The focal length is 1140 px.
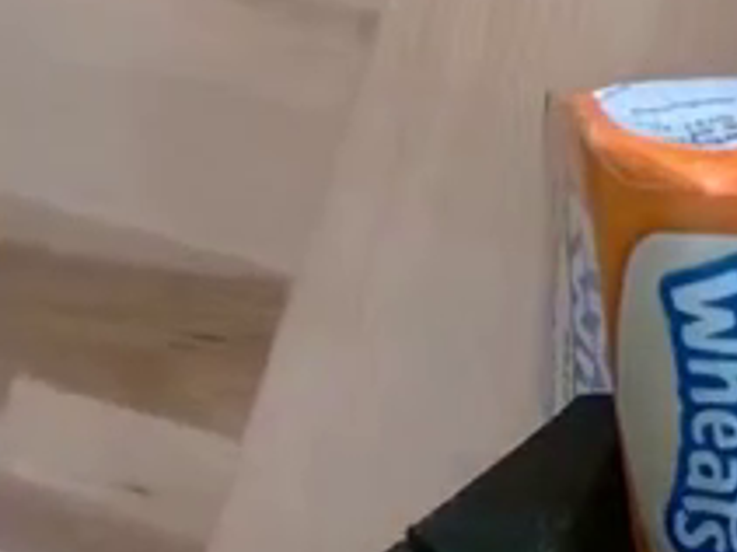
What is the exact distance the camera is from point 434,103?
25.1cm

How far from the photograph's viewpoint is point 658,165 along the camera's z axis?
7.2cm

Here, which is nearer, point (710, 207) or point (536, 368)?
point (710, 207)

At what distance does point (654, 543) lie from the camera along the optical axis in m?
0.076

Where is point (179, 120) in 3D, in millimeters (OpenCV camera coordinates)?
(-46, -41, 317)

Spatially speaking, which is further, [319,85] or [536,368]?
[319,85]

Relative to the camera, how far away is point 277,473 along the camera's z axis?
0.838 feet

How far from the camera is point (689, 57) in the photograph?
0.230 meters

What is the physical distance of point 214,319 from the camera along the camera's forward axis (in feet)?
1.011

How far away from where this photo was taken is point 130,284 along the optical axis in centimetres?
31.8

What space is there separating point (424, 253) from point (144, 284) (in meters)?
0.096

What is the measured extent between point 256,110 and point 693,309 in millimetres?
247

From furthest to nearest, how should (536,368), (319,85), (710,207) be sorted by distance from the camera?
1. (319,85)
2. (536,368)
3. (710,207)

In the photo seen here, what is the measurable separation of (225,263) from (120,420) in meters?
0.048

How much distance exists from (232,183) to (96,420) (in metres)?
0.070

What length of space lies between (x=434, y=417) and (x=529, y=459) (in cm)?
15.6

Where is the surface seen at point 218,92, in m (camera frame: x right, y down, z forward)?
(-0.036, -0.048, 0.313)

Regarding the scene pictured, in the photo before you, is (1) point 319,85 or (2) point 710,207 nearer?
(2) point 710,207

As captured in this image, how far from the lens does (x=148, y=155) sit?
0.319 m

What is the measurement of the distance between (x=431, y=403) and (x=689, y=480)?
0.566 ft

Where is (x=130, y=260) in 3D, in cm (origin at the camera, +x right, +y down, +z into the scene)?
(-5.8, -0.4, 31.8)

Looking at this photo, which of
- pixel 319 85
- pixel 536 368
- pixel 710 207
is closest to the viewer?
pixel 710 207

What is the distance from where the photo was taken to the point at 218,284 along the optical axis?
309 mm
